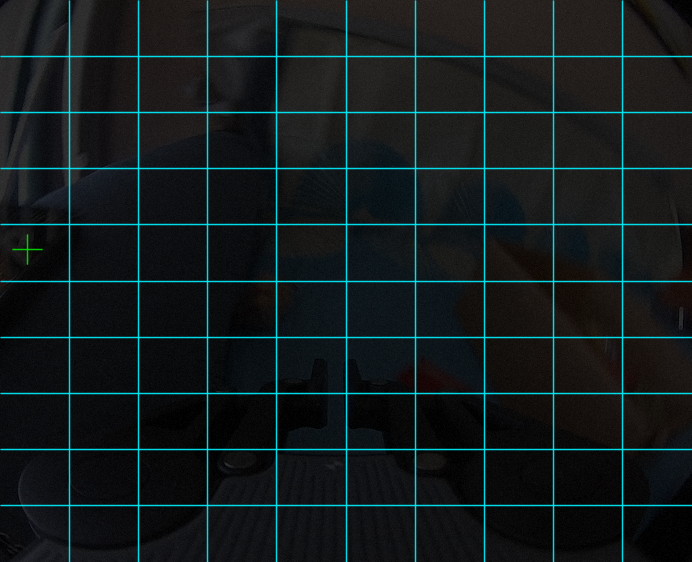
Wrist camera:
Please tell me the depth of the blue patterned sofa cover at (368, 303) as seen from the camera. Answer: 435 mm
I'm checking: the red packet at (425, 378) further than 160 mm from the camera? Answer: Yes
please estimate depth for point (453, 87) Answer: 549 mm
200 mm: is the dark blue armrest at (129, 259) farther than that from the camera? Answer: No
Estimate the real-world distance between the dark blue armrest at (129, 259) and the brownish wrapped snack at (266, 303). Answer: 185 mm
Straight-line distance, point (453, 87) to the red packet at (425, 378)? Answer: 585 mm
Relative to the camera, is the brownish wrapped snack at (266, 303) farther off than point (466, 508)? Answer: Yes
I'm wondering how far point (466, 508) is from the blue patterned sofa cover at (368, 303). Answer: 393 mm
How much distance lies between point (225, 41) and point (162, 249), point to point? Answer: 586 mm
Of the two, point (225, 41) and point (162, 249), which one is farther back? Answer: Point (225, 41)
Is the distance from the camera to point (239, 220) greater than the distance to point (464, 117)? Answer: No
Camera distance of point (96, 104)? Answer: 523 mm
